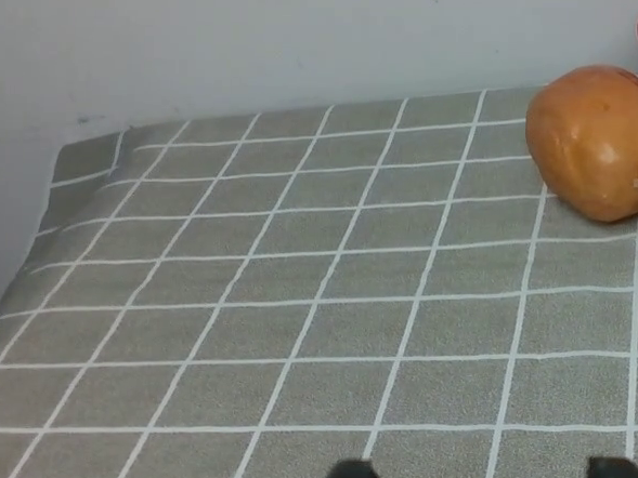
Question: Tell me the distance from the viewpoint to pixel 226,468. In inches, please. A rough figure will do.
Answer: 14

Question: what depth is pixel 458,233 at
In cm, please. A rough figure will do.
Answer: 45

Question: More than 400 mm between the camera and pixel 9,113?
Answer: Yes

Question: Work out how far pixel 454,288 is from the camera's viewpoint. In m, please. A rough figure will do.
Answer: 0.41

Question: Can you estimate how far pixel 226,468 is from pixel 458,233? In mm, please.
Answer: 158

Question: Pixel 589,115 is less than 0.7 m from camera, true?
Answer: Yes

